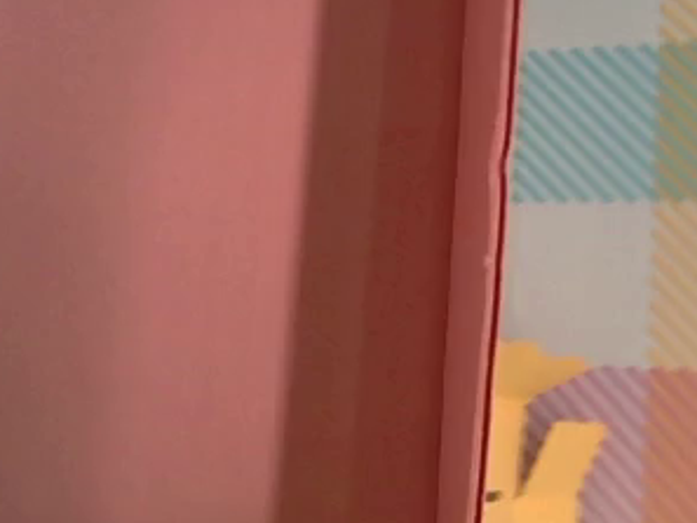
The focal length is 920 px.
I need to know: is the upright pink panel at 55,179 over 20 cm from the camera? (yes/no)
no
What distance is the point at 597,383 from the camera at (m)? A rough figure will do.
0.47 m
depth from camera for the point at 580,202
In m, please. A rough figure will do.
0.49 m
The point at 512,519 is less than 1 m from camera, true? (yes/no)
yes
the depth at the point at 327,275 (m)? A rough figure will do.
0.14 m
